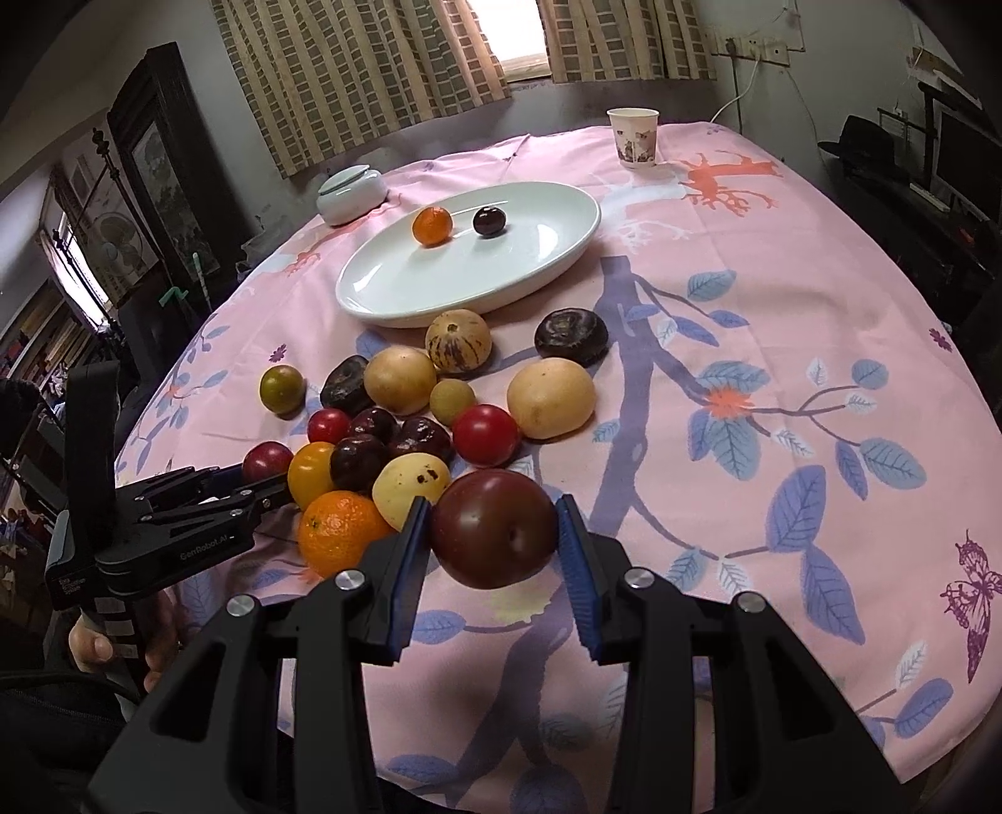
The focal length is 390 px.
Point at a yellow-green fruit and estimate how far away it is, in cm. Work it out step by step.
Pixel: (412, 476)
Edges: (377, 509), (441, 460)
Span in pixels = sqrt((441 - 377)^2 + (509 - 460)^2) = 81 px
Real span ≈ 3.7 cm
Distance from the camera = focal length * real span / span in pixels = 390 * 3.7 / 81 = 17.8 cm
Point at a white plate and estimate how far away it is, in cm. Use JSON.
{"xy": [394, 283], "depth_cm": 35.8}
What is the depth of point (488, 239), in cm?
36.3
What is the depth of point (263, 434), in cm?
27.4
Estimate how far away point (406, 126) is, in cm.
97.2
